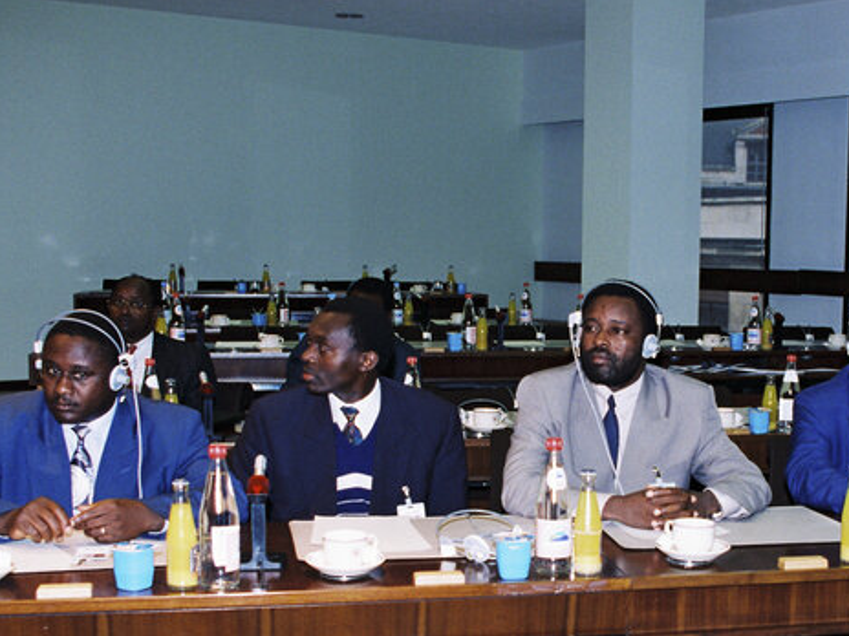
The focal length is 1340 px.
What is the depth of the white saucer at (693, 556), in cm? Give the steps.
Edges: (656, 549), (731, 549)
True size ≈ 14.7 cm
Apparent size = 731 − 656 = 75 px
Depth = focal length × true size / apparent size = 1340 × 14.7 / 75 = 262.6 cm
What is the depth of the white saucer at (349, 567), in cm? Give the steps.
Edges: (304, 560), (385, 561)
True size ≈ 15.0 cm
Apparent size = √((385 − 304)² + (561 − 560)²) = 81 px
Depth = focal length × true size / apparent size = 1340 × 15.0 / 81 = 248.1 cm
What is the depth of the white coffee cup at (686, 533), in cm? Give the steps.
Edges: (663, 535), (715, 535)
True size ≈ 10.3 cm
Apparent size = 715 − 663 = 52 px
Depth = focal length × true size / apparent size = 1340 × 10.3 / 52 = 265.4 cm
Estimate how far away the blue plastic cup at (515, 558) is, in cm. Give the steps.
Edges: (513, 533), (513, 582)
True size ≈ 9.4 cm
Apparent size = 582 − 533 = 49 px
Depth = focal length × true size / apparent size = 1340 × 9.4 / 49 = 257.1 cm
